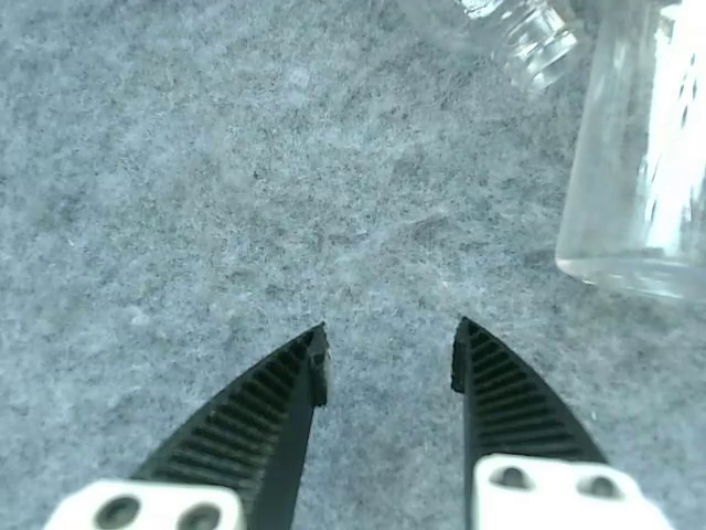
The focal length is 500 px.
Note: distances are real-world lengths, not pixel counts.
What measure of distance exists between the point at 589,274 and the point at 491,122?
48mm

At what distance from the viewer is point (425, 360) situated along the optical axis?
0.440ft

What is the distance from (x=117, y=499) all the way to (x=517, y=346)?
9.9 cm

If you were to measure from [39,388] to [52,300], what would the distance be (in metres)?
0.027

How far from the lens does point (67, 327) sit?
0.499 feet

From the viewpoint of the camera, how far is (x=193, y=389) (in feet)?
0.472

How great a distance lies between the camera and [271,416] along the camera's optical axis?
95mm

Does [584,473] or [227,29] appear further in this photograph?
[227,29]

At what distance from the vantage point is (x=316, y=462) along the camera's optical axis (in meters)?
0.137

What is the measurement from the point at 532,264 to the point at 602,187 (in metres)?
0.027

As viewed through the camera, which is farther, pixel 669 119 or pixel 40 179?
pixel 40 179

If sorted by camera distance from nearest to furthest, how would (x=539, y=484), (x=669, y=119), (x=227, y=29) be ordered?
(x=539, y=484) < (x=669, y=119) < (x=227, y=29)

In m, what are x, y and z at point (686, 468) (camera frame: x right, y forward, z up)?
(0.082, 0.122, -0.050)

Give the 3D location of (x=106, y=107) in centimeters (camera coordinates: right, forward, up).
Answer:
(-7.8, 15.7, 5.0)

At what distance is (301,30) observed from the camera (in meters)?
0.149

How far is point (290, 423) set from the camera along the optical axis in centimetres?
9.7

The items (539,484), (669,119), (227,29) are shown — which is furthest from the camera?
(227,29)

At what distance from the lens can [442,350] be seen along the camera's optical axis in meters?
0.134

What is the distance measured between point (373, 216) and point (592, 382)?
0.234 feet

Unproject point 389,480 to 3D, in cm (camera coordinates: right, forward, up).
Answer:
(1.0, 13.3, -5.7)

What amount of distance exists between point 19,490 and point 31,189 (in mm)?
93

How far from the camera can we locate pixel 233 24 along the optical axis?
15.2 centimetres
